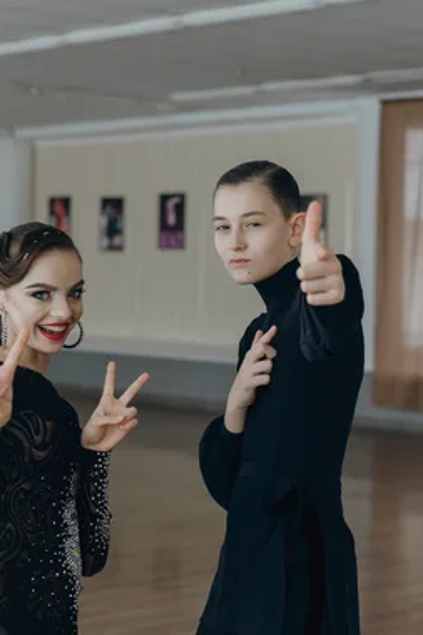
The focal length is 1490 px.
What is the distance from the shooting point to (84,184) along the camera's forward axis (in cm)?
1864

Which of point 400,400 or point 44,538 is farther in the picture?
point 400,400

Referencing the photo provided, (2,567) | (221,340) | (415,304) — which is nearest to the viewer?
(2,567)

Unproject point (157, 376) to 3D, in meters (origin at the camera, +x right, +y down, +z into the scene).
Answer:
(-0.62, 0.68, 17.20)

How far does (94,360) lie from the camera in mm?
18262

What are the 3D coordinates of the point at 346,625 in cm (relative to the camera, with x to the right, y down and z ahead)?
(26, 58, 284)

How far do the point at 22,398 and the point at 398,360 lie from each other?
11.9 m

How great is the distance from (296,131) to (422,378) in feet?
10.6

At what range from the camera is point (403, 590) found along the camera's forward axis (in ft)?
23.4

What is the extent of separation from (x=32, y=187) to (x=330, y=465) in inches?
660

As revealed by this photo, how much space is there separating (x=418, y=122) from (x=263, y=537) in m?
11.7

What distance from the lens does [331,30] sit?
10693 millimetres

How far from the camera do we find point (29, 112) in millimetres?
16934

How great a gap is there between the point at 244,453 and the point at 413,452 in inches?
398

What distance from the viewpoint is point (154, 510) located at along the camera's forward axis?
9.34m

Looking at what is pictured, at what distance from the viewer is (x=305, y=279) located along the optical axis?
246 centimetres

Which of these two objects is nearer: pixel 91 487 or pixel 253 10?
pixel 91 487

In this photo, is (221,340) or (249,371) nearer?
(249,371)

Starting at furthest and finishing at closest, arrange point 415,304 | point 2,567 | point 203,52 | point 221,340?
point 221,340 → point 415,304 → point 203,52 → point 2,567

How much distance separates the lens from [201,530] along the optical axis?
8.67 m

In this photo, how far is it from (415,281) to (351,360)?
37.6 feet

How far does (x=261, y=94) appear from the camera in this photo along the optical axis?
569 inches

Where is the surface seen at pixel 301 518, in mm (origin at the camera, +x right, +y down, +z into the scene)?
(170, 379, 2818)
